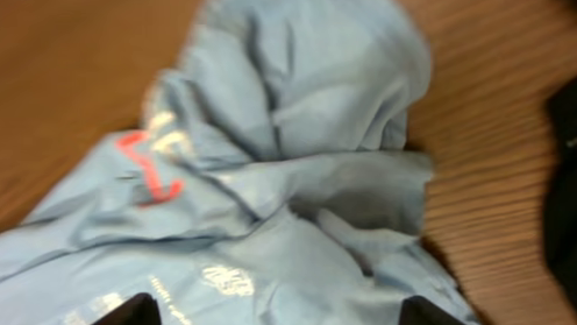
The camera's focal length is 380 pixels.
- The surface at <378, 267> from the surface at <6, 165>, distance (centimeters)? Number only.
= 35.2
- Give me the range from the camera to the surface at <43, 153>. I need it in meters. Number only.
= 0.337
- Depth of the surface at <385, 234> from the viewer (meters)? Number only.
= 0.274
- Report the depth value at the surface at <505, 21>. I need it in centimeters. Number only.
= 23.6
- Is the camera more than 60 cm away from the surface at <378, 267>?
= Nope.
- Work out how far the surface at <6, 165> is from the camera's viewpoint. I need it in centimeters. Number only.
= 35.0
